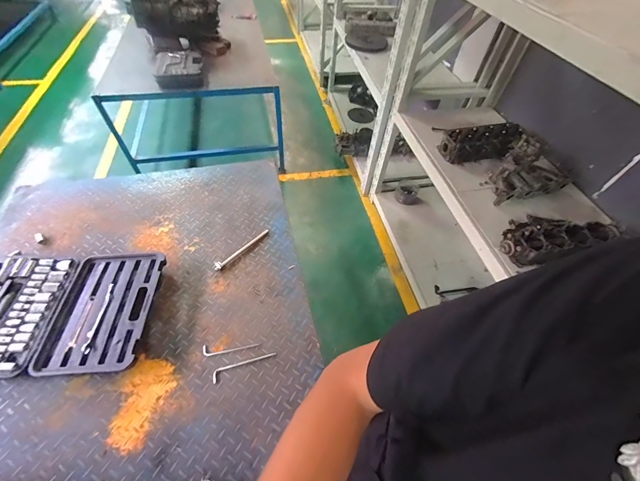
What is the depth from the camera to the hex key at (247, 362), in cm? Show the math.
Edges: (213, 382), (275, 352)
Actual size across the line of sight ~ 21.1 cm
Size in the image = sqrt((275 - 213)**2 + (382 - 352)**2) = 69 px
Focal length ~ 290 px
Distance = focal length * actual size / size in the image = 290 * 21.1 / 69 = 88.7 cm
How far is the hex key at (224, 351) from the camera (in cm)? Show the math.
Edges: (202, 347), (258, 346)
Actual size across the line of sight ~ 17.4 cm
Size in the image = sqrt((258 - 202)**2 + (347 - 346)**2) = 56 px
Distance = focal length * actual size / size in the image = 290 * 17.4 / 56 = 90.1 cm
